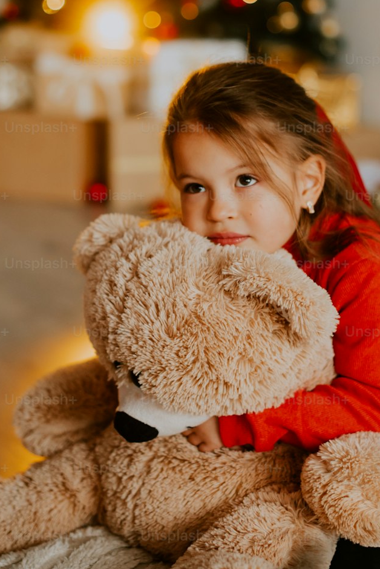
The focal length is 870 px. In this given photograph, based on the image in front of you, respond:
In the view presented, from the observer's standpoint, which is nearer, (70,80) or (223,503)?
(223,503)

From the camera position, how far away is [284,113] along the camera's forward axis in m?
1.02

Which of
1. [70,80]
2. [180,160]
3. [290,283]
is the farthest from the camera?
[70,80]

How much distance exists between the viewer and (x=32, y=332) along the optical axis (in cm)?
189

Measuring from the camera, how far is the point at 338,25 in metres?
3.32

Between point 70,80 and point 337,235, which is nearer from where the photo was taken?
point 337,235

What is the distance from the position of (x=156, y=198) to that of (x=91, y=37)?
2.00 feet

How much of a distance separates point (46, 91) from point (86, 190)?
0.35m

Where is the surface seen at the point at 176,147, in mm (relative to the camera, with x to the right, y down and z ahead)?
(-16, -163, 1030)

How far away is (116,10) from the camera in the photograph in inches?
114

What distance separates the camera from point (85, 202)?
2.84 meters

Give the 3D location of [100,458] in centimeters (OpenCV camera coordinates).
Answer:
(-11, 20, 105)

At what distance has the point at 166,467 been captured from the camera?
0.98 m

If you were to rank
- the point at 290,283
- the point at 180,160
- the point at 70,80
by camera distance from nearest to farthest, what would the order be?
the point at 290,283 < the point at 180,160 < the point at 70,80

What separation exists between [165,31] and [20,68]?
19.9 inches

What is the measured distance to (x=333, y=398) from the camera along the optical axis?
0.94 m

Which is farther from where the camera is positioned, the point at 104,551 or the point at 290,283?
the point at 104,551

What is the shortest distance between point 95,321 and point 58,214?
1835mm

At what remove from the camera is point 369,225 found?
1094mm

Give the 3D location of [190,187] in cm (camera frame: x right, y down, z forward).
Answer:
(0, -11, 103)

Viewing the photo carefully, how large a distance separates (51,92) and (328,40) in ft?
3.51

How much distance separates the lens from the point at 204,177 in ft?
3.27

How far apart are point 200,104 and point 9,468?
2.19 ft
